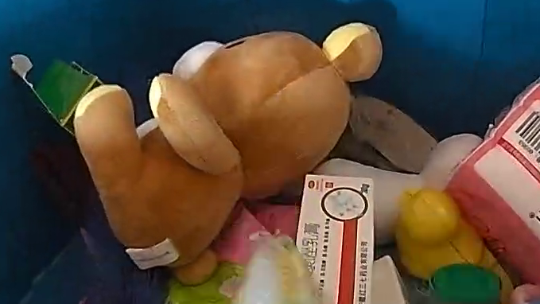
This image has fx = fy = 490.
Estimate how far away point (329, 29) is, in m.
0.369
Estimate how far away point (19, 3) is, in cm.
35.8
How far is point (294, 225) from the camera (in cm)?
29.4
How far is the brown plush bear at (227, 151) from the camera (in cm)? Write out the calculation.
True span ≈ 15.3 cm
Endpoints: (103, 203), (349, 101)
Apparent span = √((349 - 103)² + (203 - 101)²) = 266 px
Distance from the camera = focal length · true span / apparent span = 490 · 15.3 / 266 = 28.2 cm
